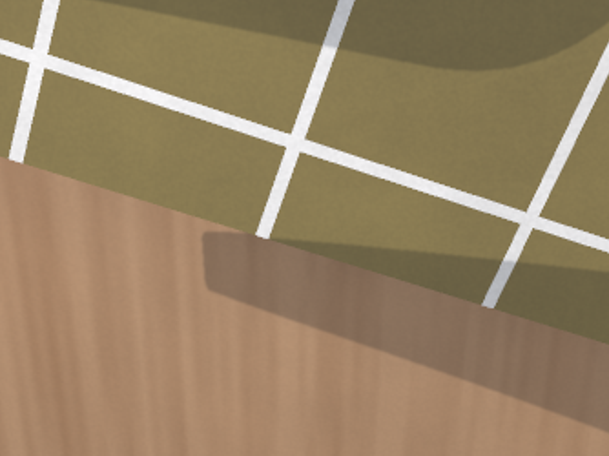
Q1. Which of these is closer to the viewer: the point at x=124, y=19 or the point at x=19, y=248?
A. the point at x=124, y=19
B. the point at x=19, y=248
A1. A

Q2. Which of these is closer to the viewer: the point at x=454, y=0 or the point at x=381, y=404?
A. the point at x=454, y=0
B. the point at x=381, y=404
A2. A

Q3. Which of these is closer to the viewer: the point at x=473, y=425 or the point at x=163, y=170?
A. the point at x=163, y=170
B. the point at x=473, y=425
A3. A

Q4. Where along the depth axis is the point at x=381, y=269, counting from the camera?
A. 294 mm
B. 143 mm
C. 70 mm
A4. B

